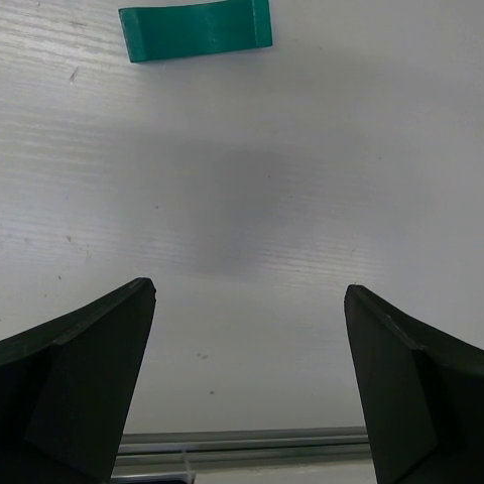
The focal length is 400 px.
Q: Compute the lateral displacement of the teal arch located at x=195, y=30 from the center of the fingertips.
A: 0.030 m left
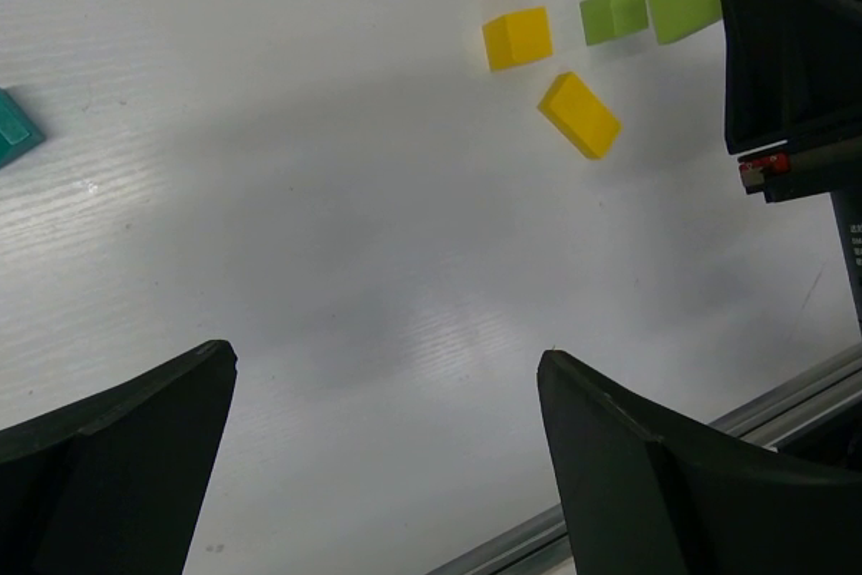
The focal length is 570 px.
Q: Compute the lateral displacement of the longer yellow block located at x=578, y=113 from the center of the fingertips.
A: 0.105 m right
